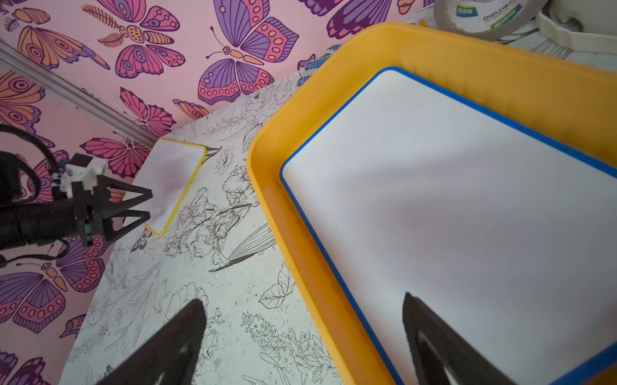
The actual distance between the storage box at pixel (284, 216) and the point at (426, 118) is close to 192 millimetres.
The actual distance between the blue-edged whiteboard at pixel (467, 216) and the point at (120, 82) is close to 764 millimetres.
The actual distance between the point at (332, 112) and the point at (550, 240) is close to 257 millimetres.
